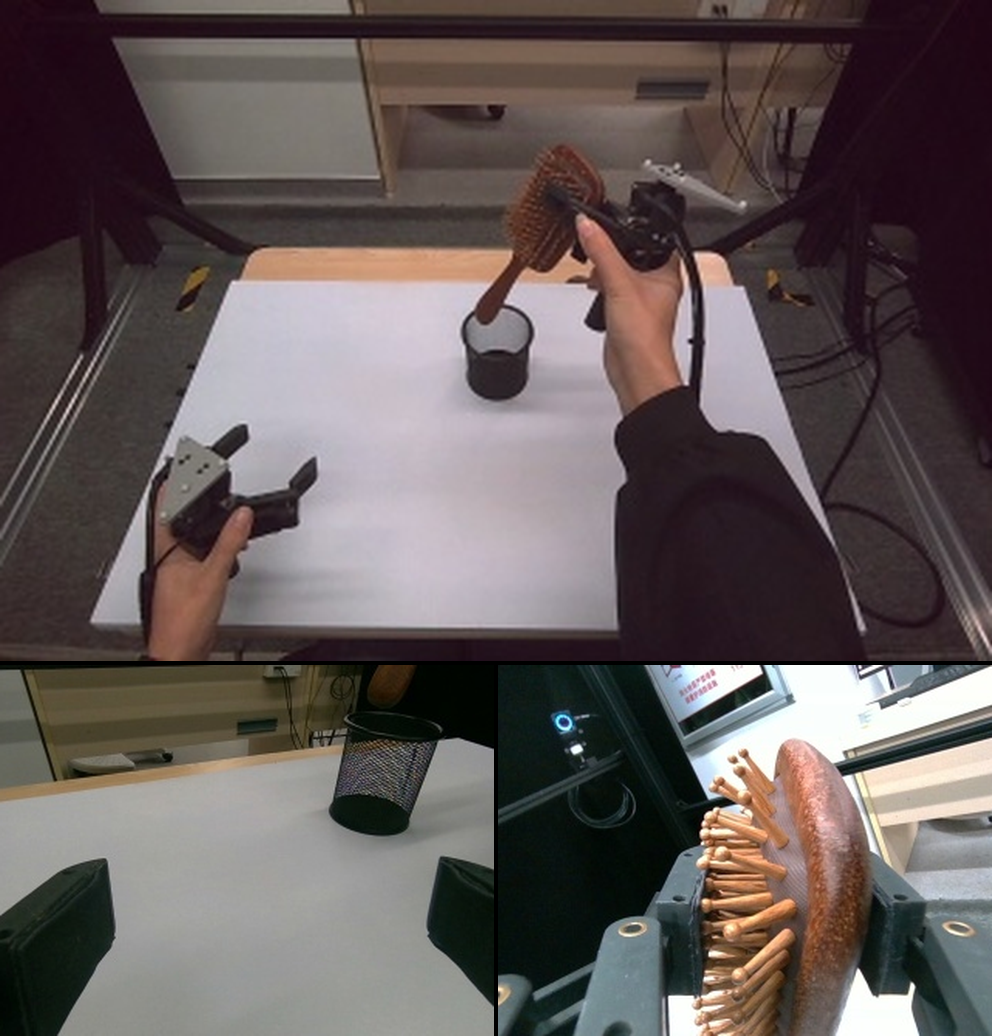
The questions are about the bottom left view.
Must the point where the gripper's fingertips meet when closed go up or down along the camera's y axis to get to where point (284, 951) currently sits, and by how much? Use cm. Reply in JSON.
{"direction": "down", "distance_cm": 5.6}

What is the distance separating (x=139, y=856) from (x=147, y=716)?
4.028ft

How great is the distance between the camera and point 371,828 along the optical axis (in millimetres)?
334

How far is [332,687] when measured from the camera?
5.379ft

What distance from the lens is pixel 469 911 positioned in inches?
3.12

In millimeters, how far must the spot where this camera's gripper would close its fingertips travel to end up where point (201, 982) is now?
108

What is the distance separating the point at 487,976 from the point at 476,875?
2.2 centimetres

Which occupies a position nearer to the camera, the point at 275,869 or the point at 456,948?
the point at 456,948

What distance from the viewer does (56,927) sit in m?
0.06

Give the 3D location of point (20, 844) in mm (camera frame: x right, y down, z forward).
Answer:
(-205, -5, 295)

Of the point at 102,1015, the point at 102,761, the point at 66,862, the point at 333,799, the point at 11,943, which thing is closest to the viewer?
the point at 11,943

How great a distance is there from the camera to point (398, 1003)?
0.19 metres

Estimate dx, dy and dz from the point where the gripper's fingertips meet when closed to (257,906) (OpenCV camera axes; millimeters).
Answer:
(2, 34, 131)

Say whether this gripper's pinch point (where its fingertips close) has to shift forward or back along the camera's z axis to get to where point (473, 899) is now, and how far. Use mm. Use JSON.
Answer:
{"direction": "back", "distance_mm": 36}

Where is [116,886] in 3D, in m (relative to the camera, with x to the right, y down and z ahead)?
(-0.101, 0.028, 0.256)

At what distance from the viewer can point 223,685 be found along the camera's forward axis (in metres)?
1.41

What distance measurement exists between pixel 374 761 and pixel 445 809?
14.7 centimetres

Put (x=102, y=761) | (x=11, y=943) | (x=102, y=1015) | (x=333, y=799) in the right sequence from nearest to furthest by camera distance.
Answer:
(x=11, y=943) → (x=102, y=1015) → (x=333, y=799) → (x=102, y=761)

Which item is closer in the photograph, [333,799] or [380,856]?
[380,856]

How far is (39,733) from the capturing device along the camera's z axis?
1186mm

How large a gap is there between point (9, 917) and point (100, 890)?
2.2 centimetres

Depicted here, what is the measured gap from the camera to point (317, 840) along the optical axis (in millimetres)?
323

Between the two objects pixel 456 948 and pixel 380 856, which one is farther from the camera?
pixel 380 856

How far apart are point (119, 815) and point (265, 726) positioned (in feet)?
4.58

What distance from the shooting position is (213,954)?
0.21 metres

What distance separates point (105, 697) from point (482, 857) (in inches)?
52.08

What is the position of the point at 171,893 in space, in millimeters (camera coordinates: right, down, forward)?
(-57, 32, 253)
